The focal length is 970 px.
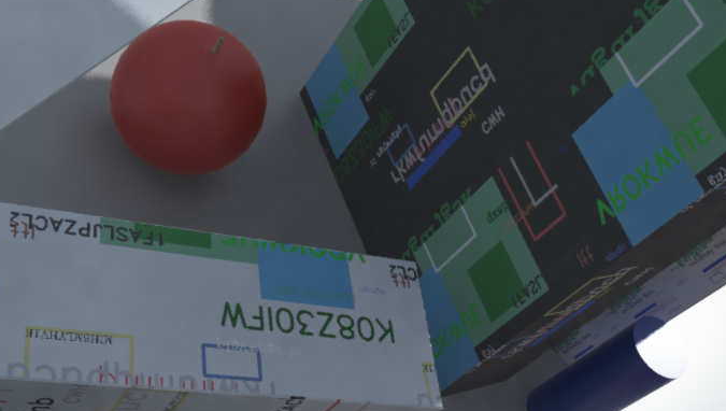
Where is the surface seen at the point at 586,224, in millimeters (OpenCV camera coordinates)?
(93, 8, 406)

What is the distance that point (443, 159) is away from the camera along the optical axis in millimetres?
477

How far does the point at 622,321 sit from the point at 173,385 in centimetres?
26.9

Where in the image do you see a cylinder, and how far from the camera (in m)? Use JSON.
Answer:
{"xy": [608, 380], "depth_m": 0.481}

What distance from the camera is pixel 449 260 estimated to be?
480mm

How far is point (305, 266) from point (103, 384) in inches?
4.11

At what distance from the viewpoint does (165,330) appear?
1.199ft

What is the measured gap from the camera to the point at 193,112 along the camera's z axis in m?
0.45

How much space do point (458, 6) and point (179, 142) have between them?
14.7 cm

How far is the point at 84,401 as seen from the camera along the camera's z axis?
13.90 inches

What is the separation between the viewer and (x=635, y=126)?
38.2 centimetres

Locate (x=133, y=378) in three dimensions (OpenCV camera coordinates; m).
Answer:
(-0.082, 0.062, 0.349)

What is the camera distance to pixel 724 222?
40.8 centimetres

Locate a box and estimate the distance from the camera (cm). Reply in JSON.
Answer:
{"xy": [174, 340], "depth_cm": 36.5}

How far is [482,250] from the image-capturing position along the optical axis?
459 mm
